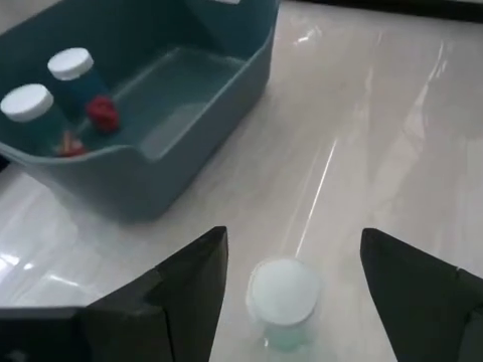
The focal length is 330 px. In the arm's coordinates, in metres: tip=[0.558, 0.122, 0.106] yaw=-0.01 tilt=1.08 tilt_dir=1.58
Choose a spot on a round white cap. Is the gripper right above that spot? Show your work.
Round white cap: pixel (285, 283)
Spot straight below the gripper: (296, 263)
Gap right in the picture ~ -0.005 m
Gap up in the picture ~ -0.007 m
Picture right, in the arm's axes = (cos(yaw), sin(yaw)) = (cos(-0.01), sin(-0.01)) = (1.000, -0.010)
Picture up, in the arm's axes = (-sin(yaw), cos(yaw)) = (0.010, 1.000)
Move = gap right * picture right + gap up * picture up = -0.005 * (1.000, -0.010) + (-0.007) * (0.010, 1.000) = (-0.005, -0.007) m
New position = tip + move = (0.558, 0.122) + (-0.005, -0.007) = (0.553, 0.115) m
Length of the move = sqrt((-0.005)**2 + (-0.007)**2) = 0.009 m
Lined up (within 0.02 m)? 0.009 < 0.02, so yes
